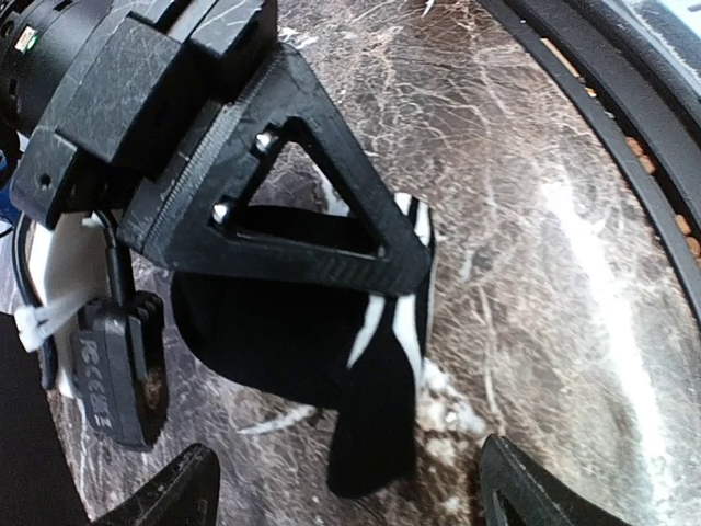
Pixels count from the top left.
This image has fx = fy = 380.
What distance separates point <346, 117> from the camera?
About 17.4 cm
Can you estimate how far point <193, 117> is from point <346, 117>?
About 10.6 cm
Is distance camera to point <248, 138> smaller than 4 cm? Return a boolean.
False
Estimate how far from the lens point <237, 43> is.
About 6.2 cm
